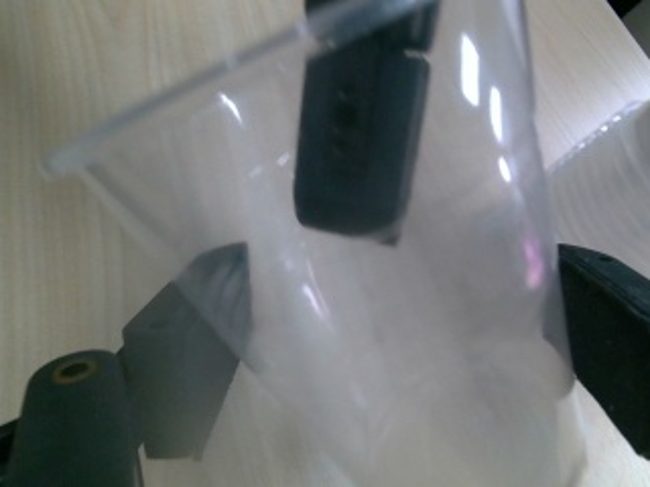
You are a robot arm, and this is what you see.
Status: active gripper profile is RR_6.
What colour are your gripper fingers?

Black or dark grey

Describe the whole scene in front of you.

A clear, see-through plastic cup is tilted among dark gripper fingers, close to the camera. Behind it is a pale surface with a wood-grain look, and another clear, ridged object is partly visible at the right edge.

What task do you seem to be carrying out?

I seem to be grasping and handling a clear plastic cup.

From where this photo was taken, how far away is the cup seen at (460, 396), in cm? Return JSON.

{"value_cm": 17.9}

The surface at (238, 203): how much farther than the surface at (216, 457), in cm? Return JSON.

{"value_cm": 4.6}

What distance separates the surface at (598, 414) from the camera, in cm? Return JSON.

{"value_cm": 20.0}

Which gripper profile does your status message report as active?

The active gripper profile is RR_6.

